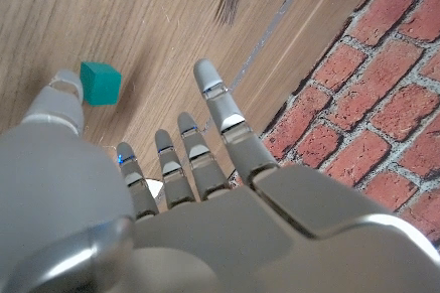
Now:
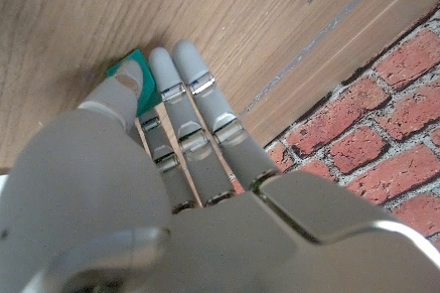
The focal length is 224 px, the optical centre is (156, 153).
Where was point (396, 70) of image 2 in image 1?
[330, 77]
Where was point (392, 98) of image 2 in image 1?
[333, 98]
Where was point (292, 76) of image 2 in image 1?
[243, 87]
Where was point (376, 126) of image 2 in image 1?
[328, 122]
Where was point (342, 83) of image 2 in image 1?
[292, 93]
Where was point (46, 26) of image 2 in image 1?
[46, 50]
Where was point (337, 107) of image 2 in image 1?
[294, 113]
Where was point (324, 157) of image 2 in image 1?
[294, 158]
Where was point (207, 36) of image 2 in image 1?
[162, 55]
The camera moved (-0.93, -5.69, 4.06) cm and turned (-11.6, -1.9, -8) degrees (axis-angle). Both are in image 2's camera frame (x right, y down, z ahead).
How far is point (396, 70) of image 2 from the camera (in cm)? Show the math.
Match in image 1: (330, 77)
Lens distortion: small, but non-square pixels can throw off triangulation
Estimated depth ≈ 41.4 cm
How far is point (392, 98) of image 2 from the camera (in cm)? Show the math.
Match in image 1: (333, 98)
Lens distortion: small, but non-square pixels can throw off triangulation
Estimated depth ≈ 41.3 cm
